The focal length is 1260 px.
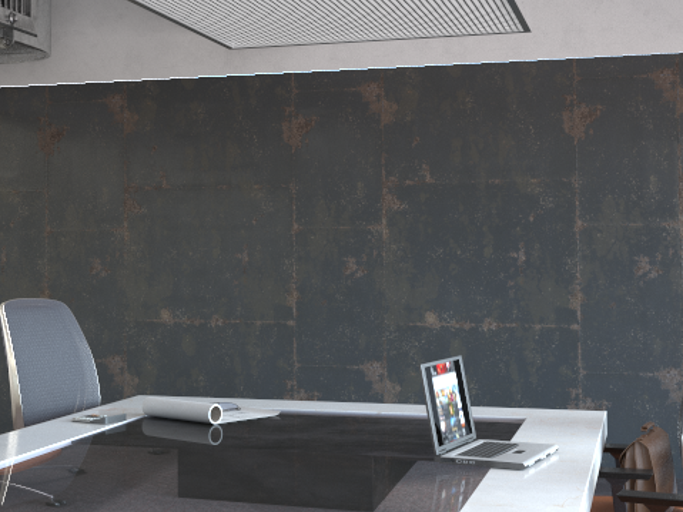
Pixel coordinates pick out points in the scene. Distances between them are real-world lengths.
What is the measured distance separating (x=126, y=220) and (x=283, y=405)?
389cm

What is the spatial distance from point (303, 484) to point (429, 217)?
489cm

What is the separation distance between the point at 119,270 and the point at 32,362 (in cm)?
366

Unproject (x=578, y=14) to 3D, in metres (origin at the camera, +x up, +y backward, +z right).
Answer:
(1.49, -7.90, 1.46)

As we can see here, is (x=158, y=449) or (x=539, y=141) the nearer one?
(x=158, y=449)

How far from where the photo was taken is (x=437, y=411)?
3.74 meters

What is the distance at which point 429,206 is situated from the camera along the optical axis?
8116mm

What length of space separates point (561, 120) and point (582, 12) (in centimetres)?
68

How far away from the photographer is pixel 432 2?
16.0 ft

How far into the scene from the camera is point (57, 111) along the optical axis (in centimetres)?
871

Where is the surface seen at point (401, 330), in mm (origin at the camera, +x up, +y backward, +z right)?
(-469, -8166, 376)

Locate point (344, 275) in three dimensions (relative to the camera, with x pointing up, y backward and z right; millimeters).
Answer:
(-127, -8249, 15)

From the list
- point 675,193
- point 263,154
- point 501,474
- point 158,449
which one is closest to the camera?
point 501,474

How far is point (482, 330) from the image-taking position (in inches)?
317

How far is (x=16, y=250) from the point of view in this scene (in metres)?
8.79

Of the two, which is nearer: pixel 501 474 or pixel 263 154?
pixel 501 474

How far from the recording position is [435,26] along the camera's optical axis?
213 inches

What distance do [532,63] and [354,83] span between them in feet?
3.73

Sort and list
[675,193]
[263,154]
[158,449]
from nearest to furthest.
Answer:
[158,449] < [675,193] < [263,154]

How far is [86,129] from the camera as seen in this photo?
866 centimetres

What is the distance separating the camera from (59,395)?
507cm

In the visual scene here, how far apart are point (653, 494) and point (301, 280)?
466 cm
